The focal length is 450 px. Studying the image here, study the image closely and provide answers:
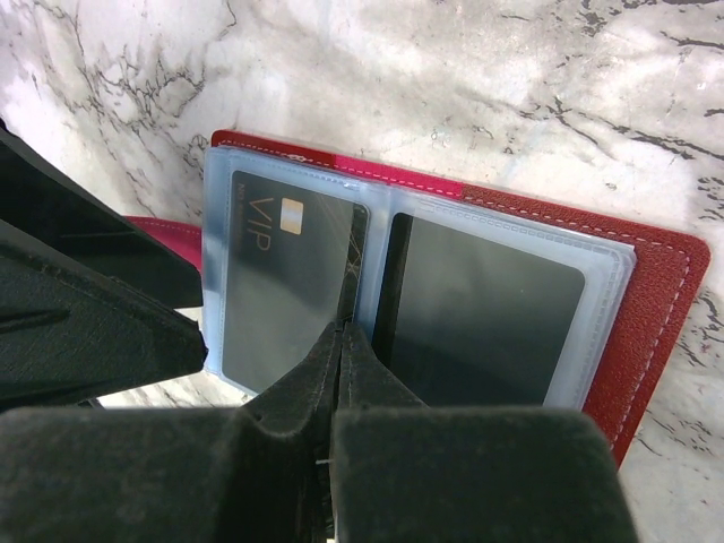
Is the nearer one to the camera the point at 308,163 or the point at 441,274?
the point at 441,274

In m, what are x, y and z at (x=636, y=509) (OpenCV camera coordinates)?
(0.072, 0.062, 0.116)

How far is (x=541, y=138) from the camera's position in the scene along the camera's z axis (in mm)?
109

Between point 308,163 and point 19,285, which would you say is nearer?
point 19,285

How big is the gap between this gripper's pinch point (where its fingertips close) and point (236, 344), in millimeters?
52

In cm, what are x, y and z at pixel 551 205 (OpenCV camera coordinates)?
(4.7, -1.7, 11.1)

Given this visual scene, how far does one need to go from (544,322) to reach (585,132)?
0.153 ft

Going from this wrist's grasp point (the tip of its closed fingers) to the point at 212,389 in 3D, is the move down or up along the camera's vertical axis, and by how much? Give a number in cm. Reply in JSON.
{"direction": "down", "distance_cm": 3.6}

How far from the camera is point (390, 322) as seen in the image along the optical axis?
0.442ft

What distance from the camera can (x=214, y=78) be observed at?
166 millimetres

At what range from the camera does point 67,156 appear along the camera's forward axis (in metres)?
0.240

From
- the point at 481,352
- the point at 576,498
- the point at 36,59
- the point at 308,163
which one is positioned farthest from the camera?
the point at 36,59

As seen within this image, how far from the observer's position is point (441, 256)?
0.122m

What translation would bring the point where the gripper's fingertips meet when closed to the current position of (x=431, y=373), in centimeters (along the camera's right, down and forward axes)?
(2.5, 1.0, -1.9)

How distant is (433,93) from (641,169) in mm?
56

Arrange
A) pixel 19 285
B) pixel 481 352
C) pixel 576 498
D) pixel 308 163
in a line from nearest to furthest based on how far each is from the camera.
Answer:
pixel 576 498
pixel 19 285
pixel 481 352
pixel 308 163

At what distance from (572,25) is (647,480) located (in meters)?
0.114

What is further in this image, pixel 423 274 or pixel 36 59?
pixel 36 59

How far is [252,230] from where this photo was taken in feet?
0.515

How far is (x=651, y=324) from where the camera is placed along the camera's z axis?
10.3cm

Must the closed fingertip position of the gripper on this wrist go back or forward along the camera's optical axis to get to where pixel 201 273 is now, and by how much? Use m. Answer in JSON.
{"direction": "forward", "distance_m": 0.033}

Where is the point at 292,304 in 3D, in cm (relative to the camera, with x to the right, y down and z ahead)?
(-2.6, 1.1, 15.5)

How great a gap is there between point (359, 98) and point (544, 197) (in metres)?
0.062

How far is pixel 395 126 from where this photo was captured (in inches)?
5.12

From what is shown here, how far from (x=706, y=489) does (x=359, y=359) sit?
90 mm

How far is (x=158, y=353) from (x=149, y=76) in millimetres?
132

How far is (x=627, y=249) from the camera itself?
3.96 inches
